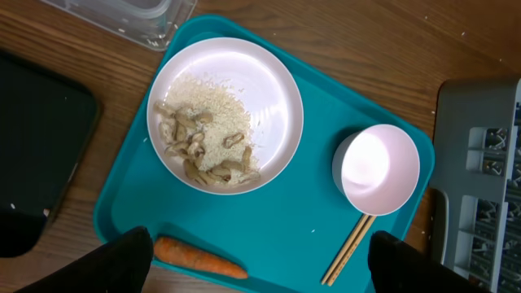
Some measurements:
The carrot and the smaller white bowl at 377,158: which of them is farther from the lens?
The smaller white bowl
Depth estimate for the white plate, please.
Around 32.1 cm
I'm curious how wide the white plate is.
Around 18.6 cm
